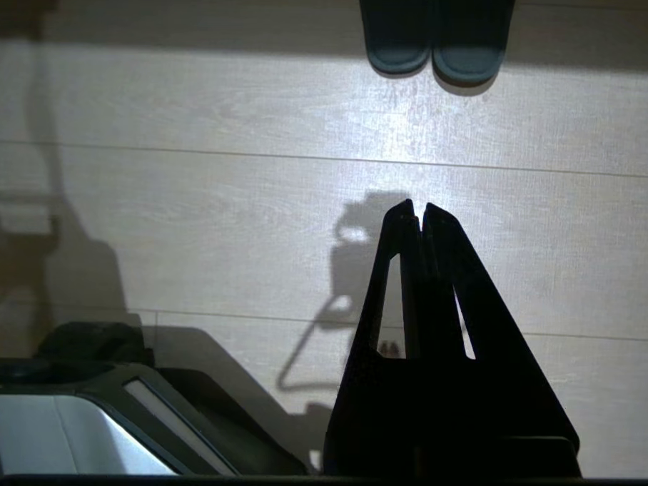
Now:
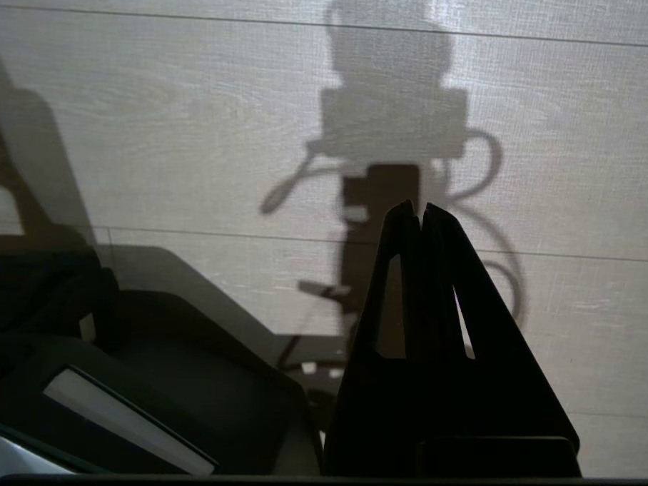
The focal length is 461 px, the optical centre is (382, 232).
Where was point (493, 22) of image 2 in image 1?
[458, 157]
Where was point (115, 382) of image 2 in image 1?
[170, 399]
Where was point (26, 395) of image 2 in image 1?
[114, 386]
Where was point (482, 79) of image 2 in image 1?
[453, 195]
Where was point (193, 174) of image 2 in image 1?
[233, 266]
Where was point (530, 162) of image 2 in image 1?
[494, 255]
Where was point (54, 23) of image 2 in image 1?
[151, 158]
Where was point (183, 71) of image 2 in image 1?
[237, 189]
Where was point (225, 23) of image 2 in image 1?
[271, 158]
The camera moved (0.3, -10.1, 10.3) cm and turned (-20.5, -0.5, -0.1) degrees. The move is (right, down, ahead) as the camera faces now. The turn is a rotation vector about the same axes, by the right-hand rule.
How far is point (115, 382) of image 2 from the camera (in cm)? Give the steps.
Match in image 1: (170, 399)
Lens distortion: small
Without the rotation = (170, 399) rotated by (20.5, 0.5, 0.1) degrees = (187, 227)
Shift in y = 227 - 382 = -155 px
Pixels from centre = 227 - 232 = -5 px
Depth = (focal length * move down - pixels from centre * move ahead) / shift = (461 * (-10.1) - (-5) * 10.3) / (-155) = (-4656.1 - (-51.5)) / (-155) = -4604.6 / (-155) = 29.7 cm
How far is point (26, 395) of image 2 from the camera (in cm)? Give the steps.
Match in image 1: (114, 386)
Lens distortion: small
Without the rotation = (114, 386) rotated by (20.5, 0.5, 0.1) degrees = (133, 215)
Shift in y = 215 - 395 = -180 px
Pixels from centre = 215 - 232 = -17 px
Depth = (focal length * move down - pixels from centre * move ahead) / shift = (461 * (-10.1) - (-17) * 10.3) / (-180) = (-4656.1 - (-175.1)) / (-180) = -4481 / (-180) = 24.9 cm
